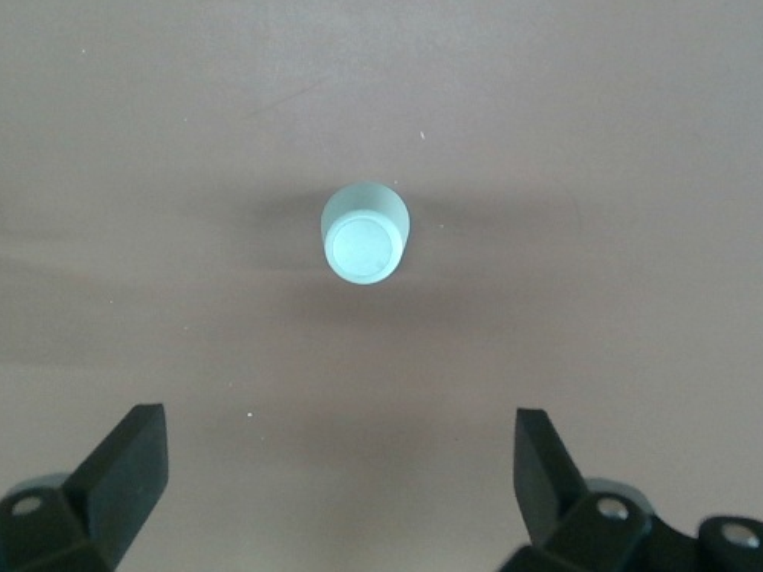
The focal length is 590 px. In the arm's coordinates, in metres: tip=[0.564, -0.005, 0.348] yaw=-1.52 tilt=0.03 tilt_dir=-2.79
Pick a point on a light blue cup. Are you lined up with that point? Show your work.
Light blue cup: pixel (363, 219)
Where the gripper would land: (363, 236)
Gap right in the picture ≈ 0.001 m
Gap up in the picture ≈ 0.012 m
Picture right, in the arm's axes = (cos(yaw), sin(yaw)) = (cos(-1.52), sin(-1.52)) = (0.051, -0.999)
Picture up, in the arm's axes = (-sin(yaw), cos(yaw)) = (0.999, 0.051)
Move = gap right × picture right + gap up × picture up = 0.001 × (0.051, -0.999) + 0.012 × (0.999, 0.051) = (0.012, 0.000) m
New position = tip + move = (0.564, -0.005) + (0.012, 0.000) = (0.576, -0.005) m
Length of the move = √(0.012² + 0.000²) = 0.012 m
Lined up (within 0.02 m)? 0.012 < 0.02, so yes
